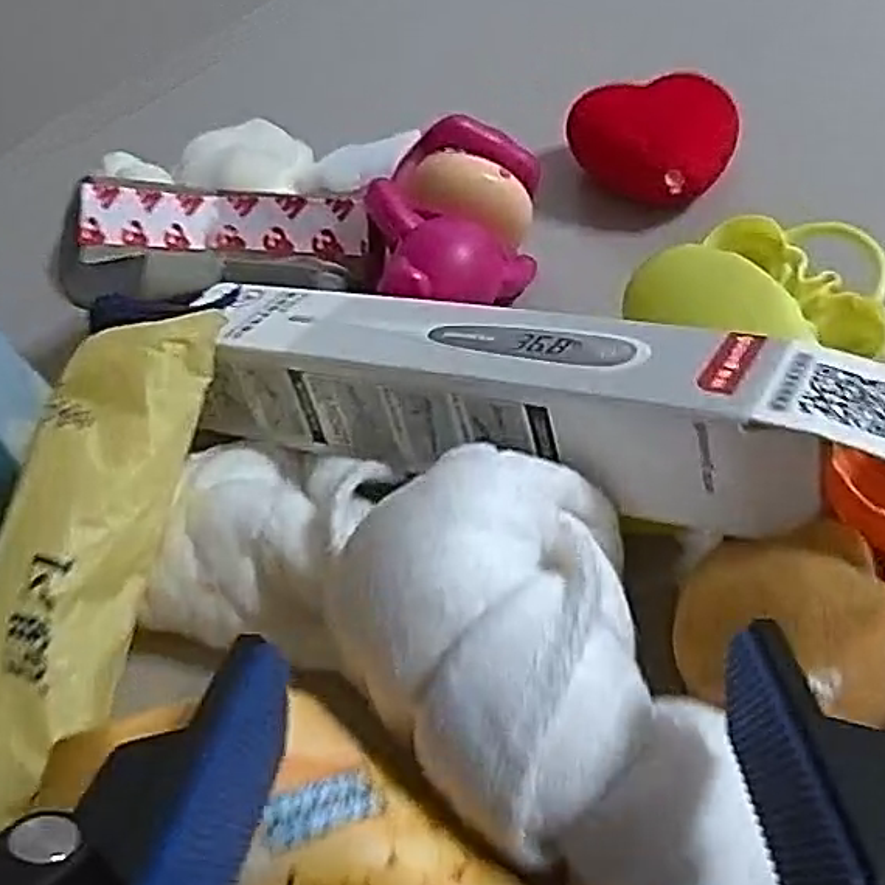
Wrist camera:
- 1.9 centimeters of clearance, enough for the red heart at (659, 138)?
- nope
- What distance is the red heart at (659, 138) from the camera at? Tell me briefly.
- Around 24.6 centimeters.
